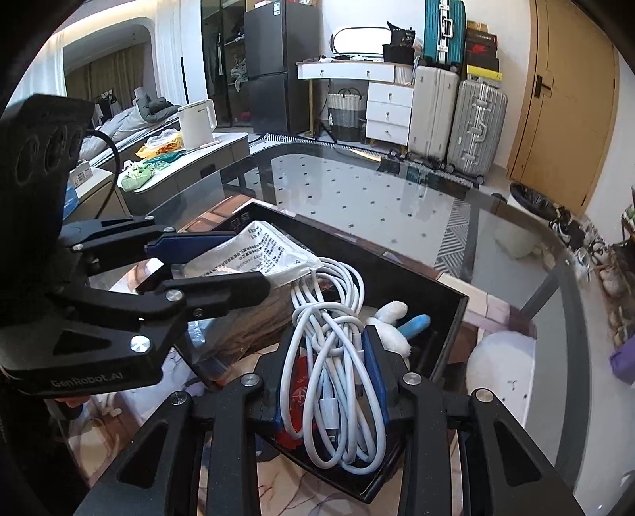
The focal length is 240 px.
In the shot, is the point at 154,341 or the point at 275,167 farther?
the point at 275,167

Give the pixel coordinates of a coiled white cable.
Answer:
[333, 357]

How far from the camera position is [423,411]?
6.2 centimetres

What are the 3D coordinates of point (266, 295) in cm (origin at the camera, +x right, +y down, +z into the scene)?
(-3.2, 1.0, 12.0)

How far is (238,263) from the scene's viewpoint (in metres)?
0.138

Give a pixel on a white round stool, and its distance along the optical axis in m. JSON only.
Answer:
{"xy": [500, 369], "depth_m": 0.162}

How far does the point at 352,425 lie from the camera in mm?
76

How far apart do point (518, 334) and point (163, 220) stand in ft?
1.623

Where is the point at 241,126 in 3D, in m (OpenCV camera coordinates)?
(-0.992, -1.672, 2.229)

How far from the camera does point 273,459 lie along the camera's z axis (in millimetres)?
123

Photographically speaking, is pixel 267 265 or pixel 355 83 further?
pixel 355 83

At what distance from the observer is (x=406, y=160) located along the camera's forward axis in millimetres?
1597

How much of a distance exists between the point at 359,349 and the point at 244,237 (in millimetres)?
96

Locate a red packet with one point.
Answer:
(298, 397)

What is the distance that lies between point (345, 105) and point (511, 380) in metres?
2.065

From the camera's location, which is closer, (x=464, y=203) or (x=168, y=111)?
(x=464, y=203)

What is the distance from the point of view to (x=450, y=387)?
0.156 m

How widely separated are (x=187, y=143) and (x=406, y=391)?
120.4 centimetres

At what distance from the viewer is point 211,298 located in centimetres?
9.6

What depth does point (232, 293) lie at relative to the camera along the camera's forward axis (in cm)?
10.7
